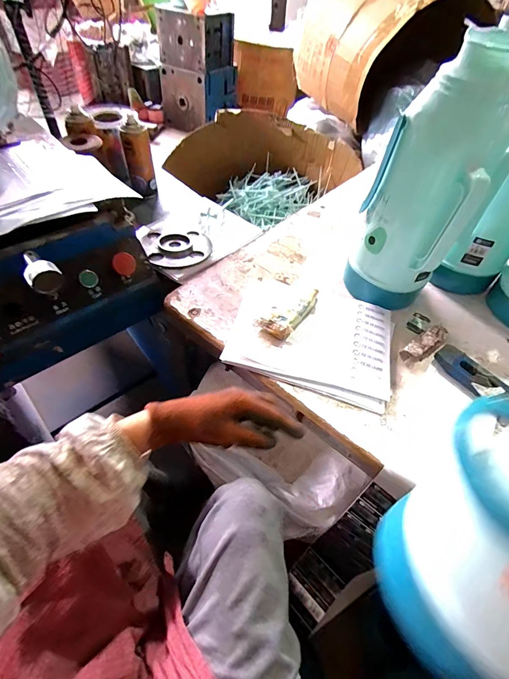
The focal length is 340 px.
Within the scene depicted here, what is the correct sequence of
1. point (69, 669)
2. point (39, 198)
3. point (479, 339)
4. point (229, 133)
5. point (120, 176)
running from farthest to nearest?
1. point (229, 133)
2. point (120, 176)
3. point (479, 339)
4. point (39, 198)
5. point (69, 669)

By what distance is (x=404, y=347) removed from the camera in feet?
1.922

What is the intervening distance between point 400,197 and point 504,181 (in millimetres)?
158

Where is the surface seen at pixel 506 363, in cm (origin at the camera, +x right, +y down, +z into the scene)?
(43.6, 4.2, 58.1)

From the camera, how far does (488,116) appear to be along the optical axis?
1.399 ft

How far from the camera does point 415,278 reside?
0.599 meters

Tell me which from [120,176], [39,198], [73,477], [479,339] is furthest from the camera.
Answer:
[120,176]

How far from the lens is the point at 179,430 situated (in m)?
0.345

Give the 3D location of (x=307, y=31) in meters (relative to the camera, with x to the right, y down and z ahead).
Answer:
(0.225, -1.304, 1.429)

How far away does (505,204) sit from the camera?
0.569 meters

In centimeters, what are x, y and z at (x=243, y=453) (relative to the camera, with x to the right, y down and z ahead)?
(-2.2, 23.2, 68.9)

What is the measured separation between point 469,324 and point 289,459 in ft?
1.514

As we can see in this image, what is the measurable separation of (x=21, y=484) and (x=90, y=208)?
43.6cm

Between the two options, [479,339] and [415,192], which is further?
[479,339]

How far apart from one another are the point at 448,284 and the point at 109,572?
760 millimetres

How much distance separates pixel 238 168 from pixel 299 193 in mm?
255

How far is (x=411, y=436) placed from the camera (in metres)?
0.477

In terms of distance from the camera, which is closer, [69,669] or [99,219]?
[69,669]

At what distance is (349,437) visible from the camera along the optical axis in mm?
470

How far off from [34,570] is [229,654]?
0.237 meters

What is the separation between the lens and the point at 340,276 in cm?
70.9

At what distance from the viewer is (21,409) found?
0.795 m

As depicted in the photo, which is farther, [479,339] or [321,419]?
[479,339]
